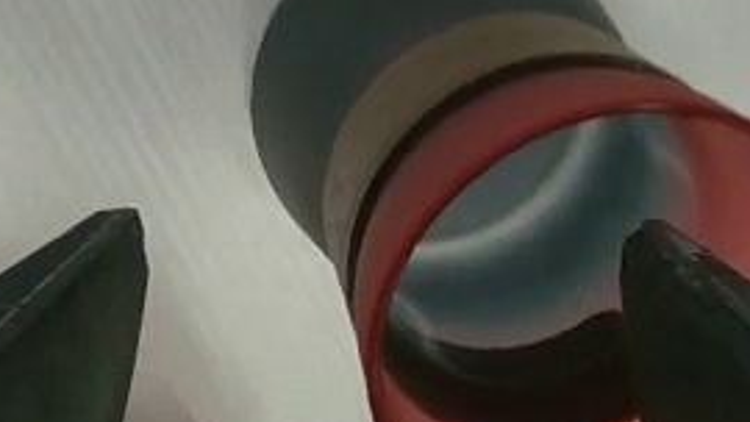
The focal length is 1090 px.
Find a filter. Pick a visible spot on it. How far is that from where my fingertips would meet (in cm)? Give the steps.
Where the fingertips would meet: at (376, 249), depth ≈ 14.9 cm
Filter: at (470, 142), depth ≈ 15.3 cm
Forward = object depth − fingertip depth = 15.3 − 14.9 = 0.4 cm
Right of the fingertips ≈ 1.3 cm
Down from the fingertips ≈ -1.5 cm
Total distance = √(forward² + right² + down²) = √(0.4² + 1.3² + (-1.5)²) = 2.0 cm
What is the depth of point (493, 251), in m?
0.277
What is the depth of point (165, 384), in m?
0.284
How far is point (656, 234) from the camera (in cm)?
13.5
